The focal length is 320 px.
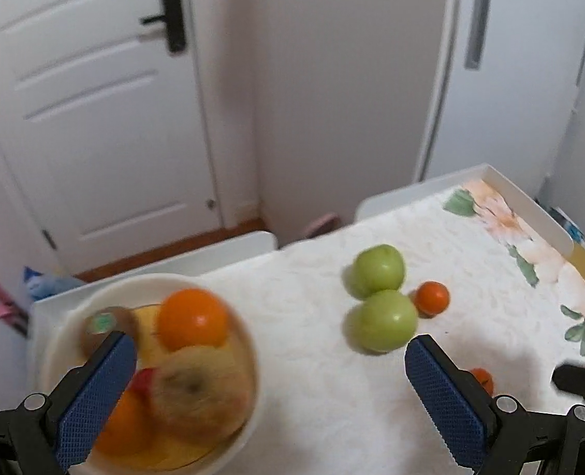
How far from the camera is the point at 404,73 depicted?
0.424 meters

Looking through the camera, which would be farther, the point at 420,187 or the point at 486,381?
the point at 420,187

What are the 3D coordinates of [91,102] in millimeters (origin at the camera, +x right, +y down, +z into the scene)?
(-636, -440, 806)

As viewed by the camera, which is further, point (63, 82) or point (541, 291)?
point (63, 82)

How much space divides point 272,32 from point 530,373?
0.930 metres

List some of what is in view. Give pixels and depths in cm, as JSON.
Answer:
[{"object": "yellowish apple", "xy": [200, 396], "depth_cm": 17.2}, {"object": "cream bowl", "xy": [216, 455], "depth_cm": 17.8}]

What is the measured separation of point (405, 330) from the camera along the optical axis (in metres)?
0.243

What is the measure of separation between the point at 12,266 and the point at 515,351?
1268mm

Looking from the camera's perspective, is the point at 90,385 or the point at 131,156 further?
the point at 131,156

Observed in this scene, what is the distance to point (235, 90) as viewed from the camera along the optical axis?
1.024 metres

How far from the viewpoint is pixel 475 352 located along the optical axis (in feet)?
0.844

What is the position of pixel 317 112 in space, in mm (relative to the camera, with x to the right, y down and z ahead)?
(61, -297, 714)

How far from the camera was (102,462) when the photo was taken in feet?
0.536

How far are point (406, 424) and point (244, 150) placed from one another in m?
1.149

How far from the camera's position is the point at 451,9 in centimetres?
30.1

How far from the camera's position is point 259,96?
101.7cm

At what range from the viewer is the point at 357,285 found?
1.035 ft

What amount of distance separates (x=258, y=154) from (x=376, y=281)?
1037 millimetres
